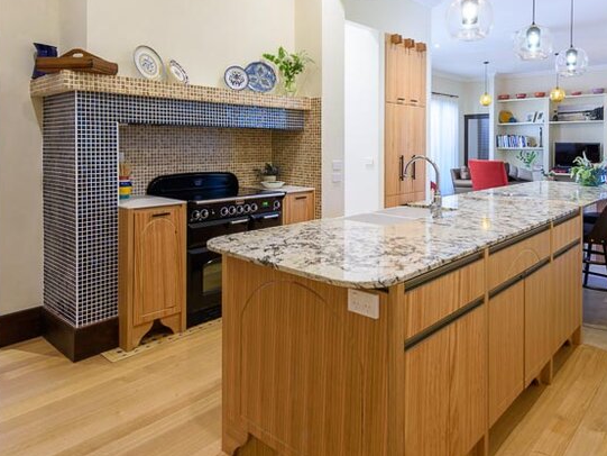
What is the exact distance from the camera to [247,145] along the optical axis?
4004mm

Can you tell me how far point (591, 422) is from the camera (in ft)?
6.94

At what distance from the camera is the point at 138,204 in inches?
114

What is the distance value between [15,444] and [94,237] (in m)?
1.13

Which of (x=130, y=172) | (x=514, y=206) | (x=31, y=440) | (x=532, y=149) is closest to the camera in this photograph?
(x=31, y=440)

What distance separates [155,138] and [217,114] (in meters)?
0.48

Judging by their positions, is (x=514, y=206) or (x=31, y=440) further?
(x=514, y=206)

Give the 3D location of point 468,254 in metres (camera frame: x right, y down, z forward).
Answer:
(0.55, 0.08, 1.56)

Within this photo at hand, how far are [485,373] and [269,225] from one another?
2.07 metres

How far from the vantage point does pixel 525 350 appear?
2.13m

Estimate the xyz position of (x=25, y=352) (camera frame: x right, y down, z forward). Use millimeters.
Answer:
(-1675, 729, 2982)

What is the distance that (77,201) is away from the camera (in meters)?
2.76

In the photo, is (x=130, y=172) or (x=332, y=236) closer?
(x=332, y=236)

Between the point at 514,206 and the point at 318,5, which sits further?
the point at 318,5

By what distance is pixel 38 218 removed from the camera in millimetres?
3149

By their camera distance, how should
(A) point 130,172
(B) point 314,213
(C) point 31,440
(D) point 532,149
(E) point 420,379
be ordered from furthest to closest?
(D) point 532,149
(B) point 314,213
(A) point 130,172
(C) point 31,440
(E) point 420,379

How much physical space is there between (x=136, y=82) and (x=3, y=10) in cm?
93

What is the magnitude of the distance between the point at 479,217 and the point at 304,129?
82.2 inches

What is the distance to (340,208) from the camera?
407 cm

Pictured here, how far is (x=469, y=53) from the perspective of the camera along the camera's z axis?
7.94 m

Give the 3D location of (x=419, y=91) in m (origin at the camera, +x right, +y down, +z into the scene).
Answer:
(1.34, -1.58, 5.18)

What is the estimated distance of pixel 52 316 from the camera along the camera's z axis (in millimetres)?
3083

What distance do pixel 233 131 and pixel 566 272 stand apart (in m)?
2.64
